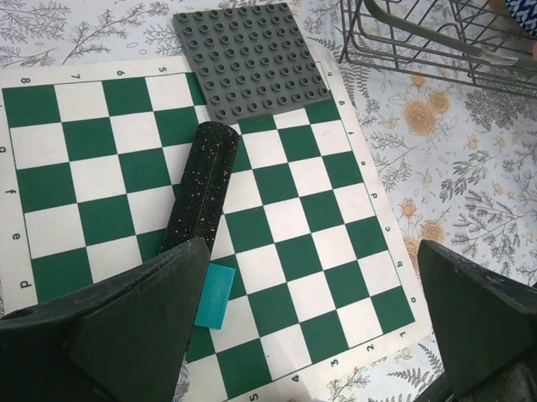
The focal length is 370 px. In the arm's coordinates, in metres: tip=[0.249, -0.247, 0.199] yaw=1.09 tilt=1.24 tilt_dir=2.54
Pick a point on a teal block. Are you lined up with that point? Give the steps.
Teal block: at (221, 274)
Going straight down, the gripper lands at: (244, 293)
Error right in the picture ≈ -0.021 m
Error up in the picture ≈ 0.014 m
Picture right, in the arm's axes = (cos(yaw), sin(yaw)) = (cos(1.09), sin(1.09)) = (0.462, 0.887)
Picture up, in the arm's axes = (-sin(yaw), cos(yaw)) = (-0.887, 0.462)
Move = error right × picture right + error up × picture up = -0.021 × (0.462, 0.887) + 0.014 × (-0.887, 0.462) = (-0.022, -0.012) m
Goal = tip + move = (0.249, -0.247) + (-0.022, -0.012) = (0.227, -0.259) m
Distance to move = √((-0.022)² + (-0.012)²) = 0.025 m
Lined up (within 0.02 m)? 0.025 ≥ 0.02, so no
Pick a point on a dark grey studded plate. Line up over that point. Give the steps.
Dark grey studded plate: at (251, 62)
Going straight down, the gripper lands at: (244, 293)
Error right in the picture ≈ -0.010 m
Error up in the picture ≈ 0.229 m
Picture right, in the arm's axes = (cos(yaw), sin(yaw)) = (cos(1.09), sin(1.09)) = (0.462, 0.887)
Picture up, in the arm's axes = (-sin(yaw), cos(yaw)) = (-0.887, 0.462)
Move = error right × picture right + error up × picture up = -0.010 × (0.462, 0.887) + 0.229 × (-0.887, 0.462) = (-0.208, 0.097) m
Goal = tip + move = (0.249, -0.247) + (-0.208, 0.097) = (0.041, -0.150) m
Distance to move = √((-0.208)² + 0.097²) = 0.230 m
Already lined up (within 0.02 m)? 0.230 ≥ 0.02, so no
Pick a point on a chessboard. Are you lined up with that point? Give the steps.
Chessboard: at (86, 126)
Going straight down, the gripper lands at: (244, 293)
Error right in the picture ≈ -0.145 m
Error up in the picture ≈ 0.135 m
Picture right, in the arm's axes = (cos(yaw), sin(yaw)) = (cos(1.09), sin(1.09)) = (0.462, 0.887)
Picture up, in the arm's axes = (-sin(yaw), cos(yaw)) = (-0.887, 0.462)
Move = error right × picture right + error up × picture up = -0.145 × (0.462, 0.887) + 0.135 × (-0.887, 0.462) = (-0.187, -0.066) m
Goal = tip + move = (0.249, -0.247) + (-0.187, -0.066) = (0.062, -0.313) m
Distance to move = √((-0.187)² + (-0.066)²) = 0.198 m
Lined up (within 0.02 m)? 0.198 ≥ 0.02, so no
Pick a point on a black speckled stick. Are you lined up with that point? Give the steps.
Black speckled stick: at (197, 211)
Going straight down, the gripper lands at: (244, 293)
Error right in the picture ≈ -0.046 m
Error up in the picture ≈ 0.057 m
Picture right, in the arm's axes = (cos(yaw), sin(yaw)) = (cos(1.09), sin(1.09)) = (0.462, 0.887)
Picture up, in the arm's axes = (-sin(yaw), cos(yaw)) = (-0.887, 0.462)
Move = error right × picture right + error up × picture up = -0.046 × (0.462, 0.887) + 0.057 × (-0.887, 0.462) = (-0.072, -0.014) m
Goal = tip + move = (0.249, -0.247) + (-0.072, -0.014) = (0.177, -0.261) m
Distance to move = √((-0.072)² + (-0.014)²) = 0.073 m
Lined up (within 0.02 m)? 0.073 ≥ 0.02, so no
